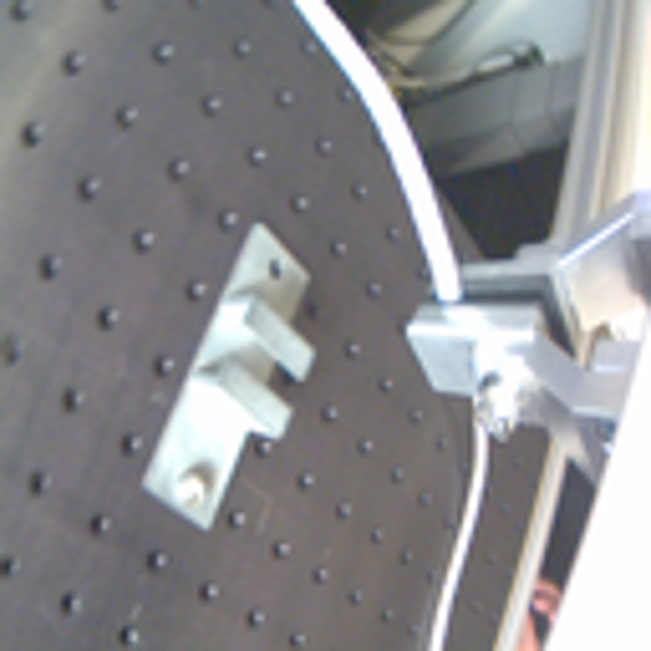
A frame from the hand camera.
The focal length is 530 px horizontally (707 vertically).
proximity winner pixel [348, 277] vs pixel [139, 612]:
Pixel [139, 612].
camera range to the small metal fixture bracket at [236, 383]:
18 cm.
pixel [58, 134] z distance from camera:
17 cm.
